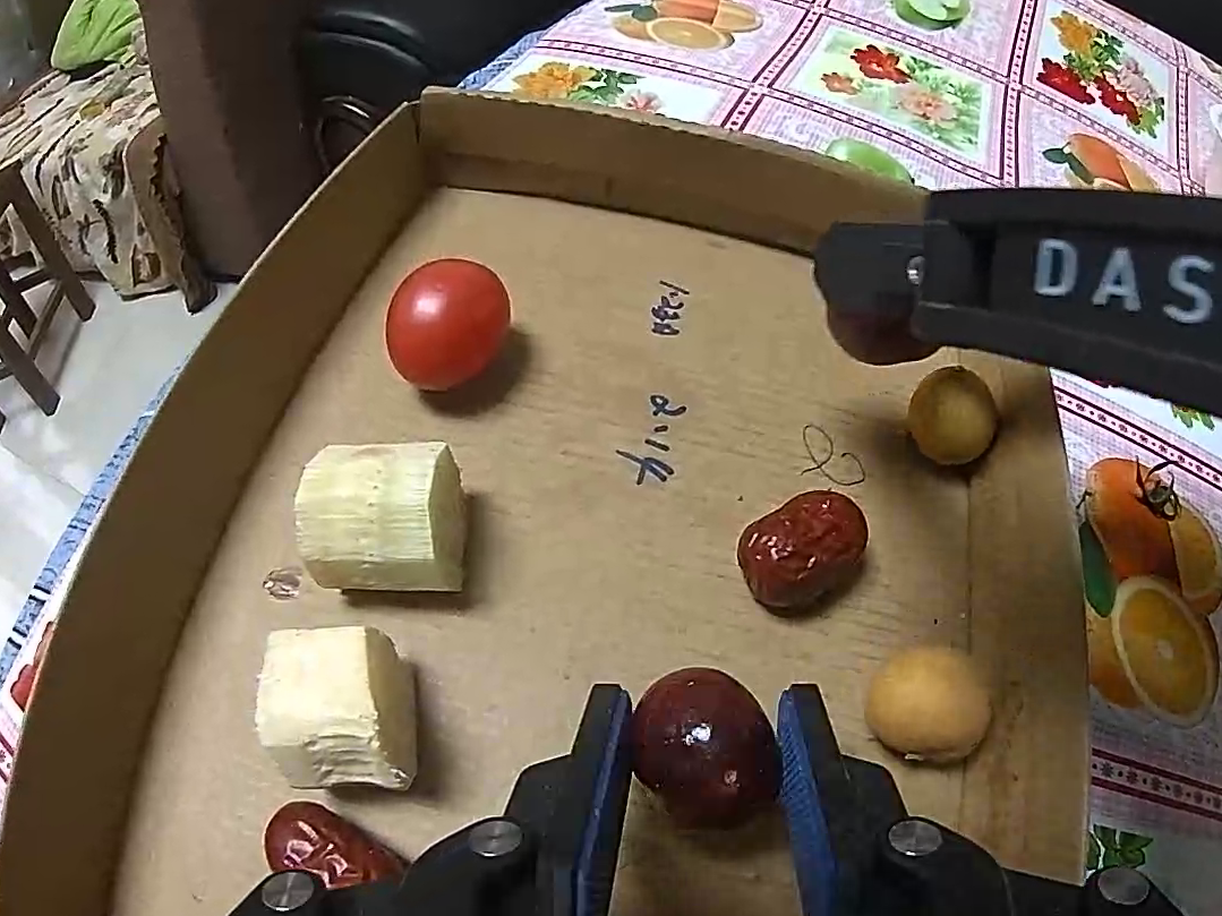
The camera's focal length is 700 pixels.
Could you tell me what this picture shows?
A black gripper with two jaws holds a round dark red fruit over a shallow cardboard box containing a tomato, pale peeled chunks, wrinkled red jujubes and small yellowish-brown round fruits, on a table with a colourful patterned cloth.
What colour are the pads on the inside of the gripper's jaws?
The pads on the inside of the jaws are blue.
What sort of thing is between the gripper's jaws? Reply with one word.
Fruit
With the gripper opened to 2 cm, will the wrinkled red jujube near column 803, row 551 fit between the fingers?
no
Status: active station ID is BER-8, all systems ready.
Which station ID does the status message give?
The station ID is BER-8.
